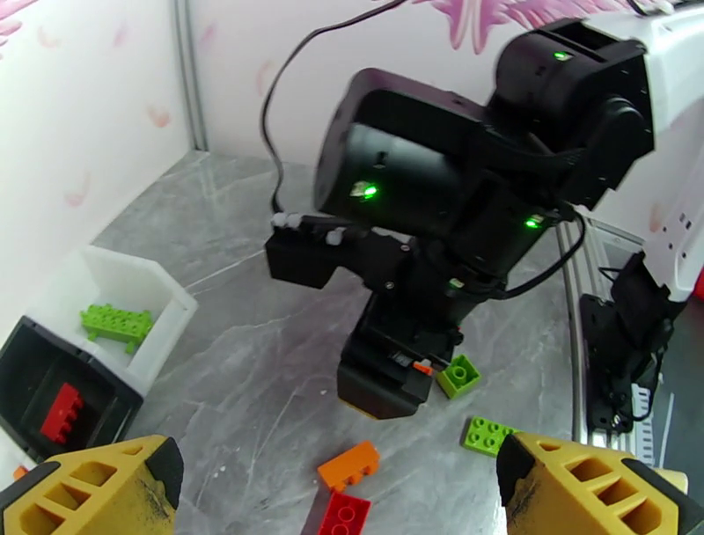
Which sits closer to the camera, point [407, 282] or point [526, 350], in this frame? point [407, 282]
Distance from camera to point [496, 364] minus distance to point [103, 470]: what is it? Use cm. 29.3 cm
what is distance between point [103, 470] and point [407, 282]
Use cm. 19.0 cm
